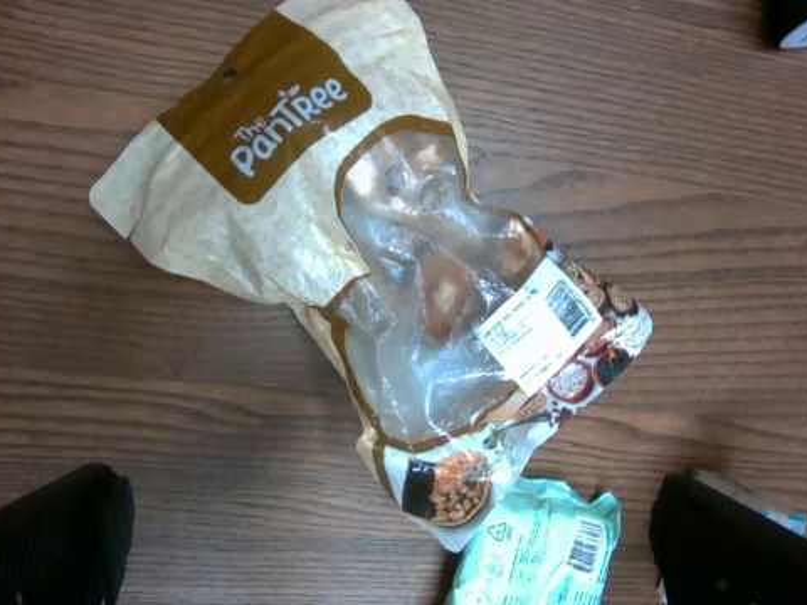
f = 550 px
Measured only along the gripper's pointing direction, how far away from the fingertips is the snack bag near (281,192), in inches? around 5.0 in
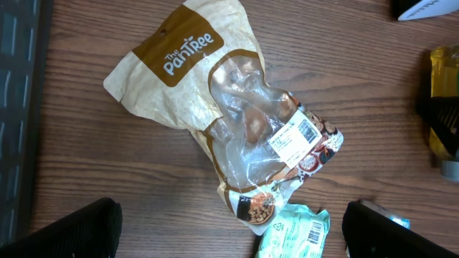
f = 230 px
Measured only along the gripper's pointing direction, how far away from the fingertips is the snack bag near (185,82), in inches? around 5.0 in
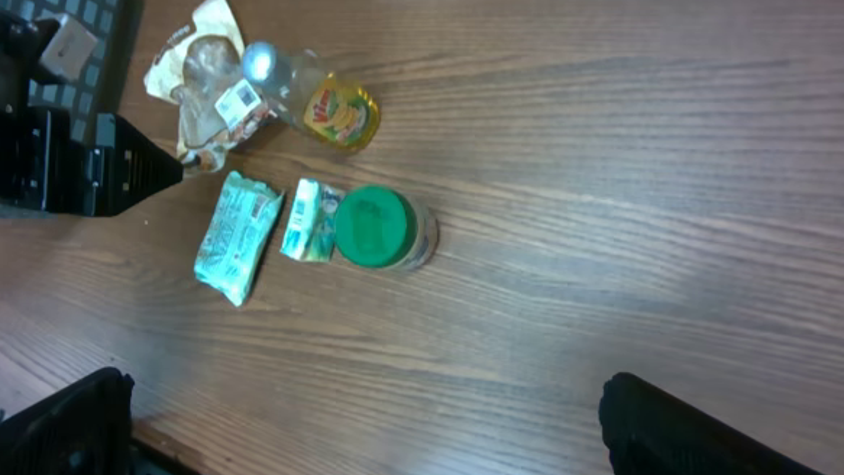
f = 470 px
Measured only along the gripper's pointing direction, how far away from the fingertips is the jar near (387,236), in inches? around 10.1 in
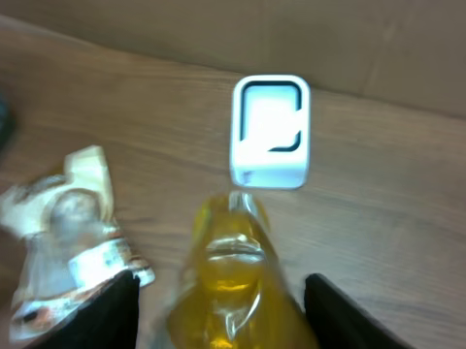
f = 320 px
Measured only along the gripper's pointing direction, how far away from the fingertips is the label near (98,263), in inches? around 8.4 in
